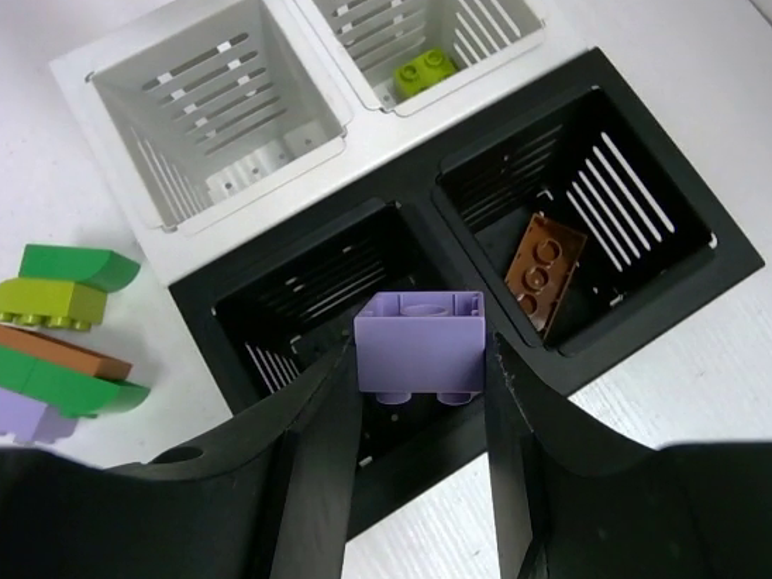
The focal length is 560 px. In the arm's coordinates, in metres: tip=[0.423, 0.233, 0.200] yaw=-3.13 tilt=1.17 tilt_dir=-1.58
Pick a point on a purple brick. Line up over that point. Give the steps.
Purple brick: at (419, 343)
Where the gripper would land: (424, 347)
Offset right in the picture ≈ -0.001 m
Offset up in the picture ≈ -0.001 m
Picture right, in the arm's axes = (cos(yaw), sin(yaw)) = (cos(-3.13), sin(-3.13)) = (-1.000, -0.012)
Picture up, in the arm's axes = (-sin(yaw), cos(yaw)) = (0.012, -1.000)
Move = offset right · picture right + offset up · picture up = -0.001 · (-1.000, -0.012) + (-0.001) · (0.012, -1.000) = (0.001, 0.001) m
New position = tip + move = (0.423, 0.233) + (0.001, 0.001) = (0.424, 0.234) m
Length of the move = √(0.001² + 0.001²) = 0.001 m
Lined up before the move (within 0.02 m)? 0.001 < 0.02, so yes
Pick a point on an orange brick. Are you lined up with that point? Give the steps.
Orange brick: at (545, 272)
Where the gripper would land: (424, 347)
Offset right in the picture ≈ 0.065 m
Offset up in the picture ≈ 0.061 m
Picture right, in the arm's axes = (cos(yaw), sin(yaw)) = (cos(-3.13), sin(-3.13)) = (-1.000, -0.012)
Picture up, in the arm's axes = (-sin(yaw), cos(yaw)) = (0.012, -1.000)
Move = offset right · picture right + offset up · picture up = 0.065 · (-1.000, -0.012) + 0.061 · (0.012, -1.000) = (-0.064, -0.062) m
New position = tip + move = (0.423, 0.233) + (-0.064, -0.062) = (0.359, 0.171) m
Length of the move = √((-0.064)² + (-0.062)²) = 0.089 m
Lined up (within 0.02 m)? 0.089 ≥ 0.02, so no
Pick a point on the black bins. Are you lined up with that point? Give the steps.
Black bins: at (672, 166)
Where the gripper would land: (424, 347)
Offset right in the picture ≈ 0.094 m
Offset up in the picture ≈ 0.074 m
Picture right, in the arm's axes = (cos(yaw), sin(yaw)) = (cos(-3.13), sin(-3.13)) = (-1.000, -0.012)
Picture up, in the arm's axes = (-sin(yaw), cos(yaw)) = (0.012, -1.000)
Move = offset right · picture right + offset up · picture up = 0.094 · (-1.000, -0.012) + 0.074 · (0.012, -1.000) = (-0.093, -0.075) m
New position = tip + move = (0.423, 0.233) + (-0.093, -0.075) = (0.330, 0.158) m
Length of the move = √((-0.093)² + (-0.075)²) = 0.119 m
Lined up (within 0.02 m)? 0.119 ≥ 0.02, so no
